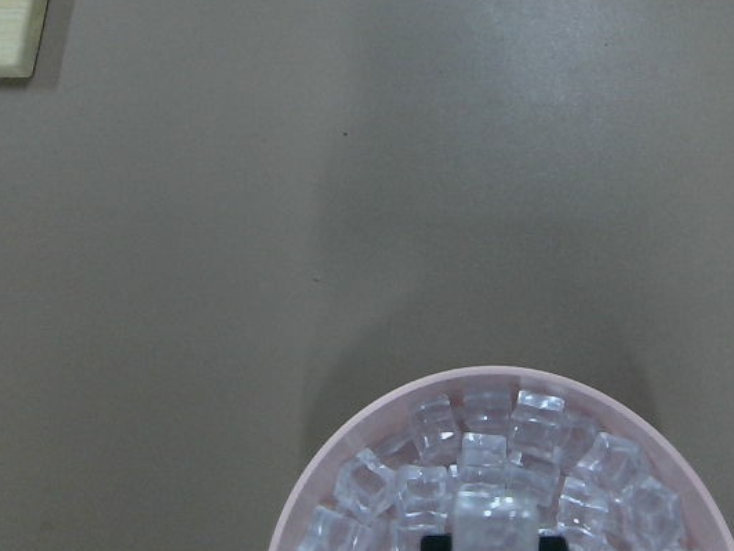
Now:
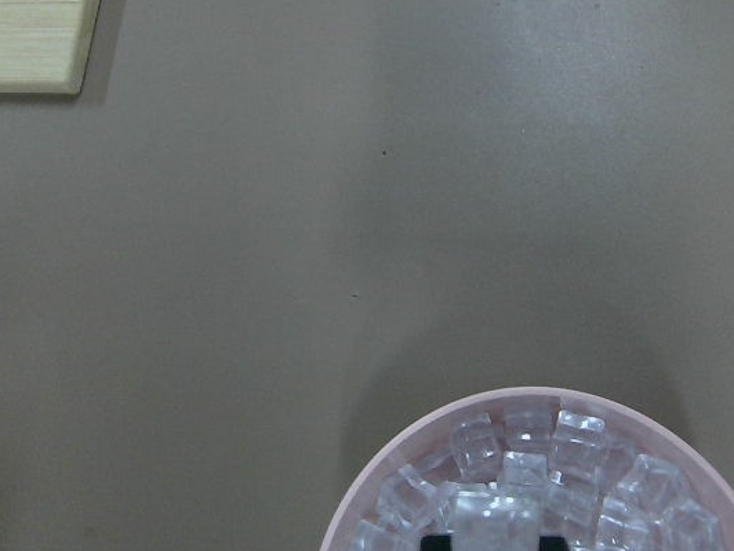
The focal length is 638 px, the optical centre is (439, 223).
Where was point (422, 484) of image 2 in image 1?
[381, 468]
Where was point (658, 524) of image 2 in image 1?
[618, 502]
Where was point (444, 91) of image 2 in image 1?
[406, 71]
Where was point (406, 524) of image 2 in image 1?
[364, 508]
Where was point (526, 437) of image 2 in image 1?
[485, 417]
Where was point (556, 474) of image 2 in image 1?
[516, 455]
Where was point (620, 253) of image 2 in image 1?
[584, 232]
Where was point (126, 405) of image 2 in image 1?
[82, 395]
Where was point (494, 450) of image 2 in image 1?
[453, 432]
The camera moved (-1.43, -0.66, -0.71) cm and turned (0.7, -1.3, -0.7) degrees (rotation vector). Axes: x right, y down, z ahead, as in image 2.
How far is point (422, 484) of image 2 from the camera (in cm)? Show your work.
In image 1: (381, 468)
Lens distortion: small
With the camera's turn undone = (381, 468) rotated by (-0.7, 1.3, 0.7) degrees = (392, 476)
Parallax in x = 392 − 422 = -30 px
Pixels from centre = 392 − 439 = -47 px
Depth = (focal length × move right − pixels from centre × move ahead) ÷ parallax = (638 × (-1.43) − (-47) × (-0.71)) ÷ (-30) = (-912.34 − 33.37) ÷ (-30) = -945.71 ÷ (-30) = 31.5 cm
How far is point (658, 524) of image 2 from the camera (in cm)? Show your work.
In image 1: (618, 502)
Lens distortion: small
With the camera's turn undone = (618, 502) rotated by (-0.7, 1.3, 0.7) degrees = (631, 516)
Parallax in x = 631 − 658 = -27 px
Pixels from centre = 631 − 439 = 192 px
Depth = (focal length × move right − pixels from centre × move ahead) ÷ parallax = (638 × (-1.43) − 192 × (-0.71)) ÷ (-27) = (-912.34 − (-136.32)) ÷ (-27) = -776.02 ÷ (-27) = 28.7 cm
